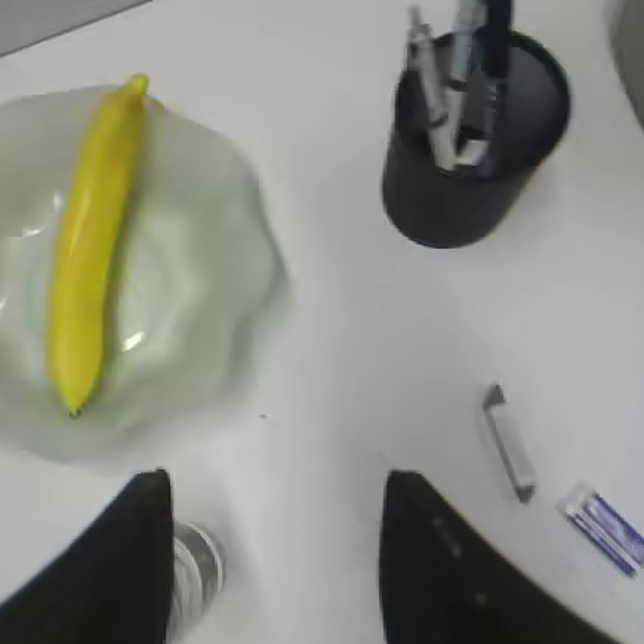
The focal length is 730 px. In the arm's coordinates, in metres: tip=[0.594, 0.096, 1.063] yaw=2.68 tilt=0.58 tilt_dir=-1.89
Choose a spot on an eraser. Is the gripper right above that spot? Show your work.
Eraser: at (607, 529)
Spot straight below the gripper: (317, 498)
Offset right in the picture ≈ 0.152 m
Offset up in the picture ≈ -0.014 m
Picture right, in the arm's axes = (cos(yaw), sin(yaw)) = (cos(2.68), sin(2.68)) = (-0.895, 0.445)
Picture up, in the arm's axes = (-sin(yaw), cos(yaw)) = (-0.445, -0.895)
Move = offset right · picture right + offset up · picture up = 0.152 · (-0.895, 0.445) + (-0.014) · (-0.445, -0.895) = (-0.130, 0.080) m
Target = tip + move = (0.594, 0.096) + (-0.130, 0.080) = (0.464, 0.176) m
Distance to move = √((-0.130)² + 0.080²) = 0.153 m
Lined up (within 0.02 m)? 0.153 ≥ 0.02, so no
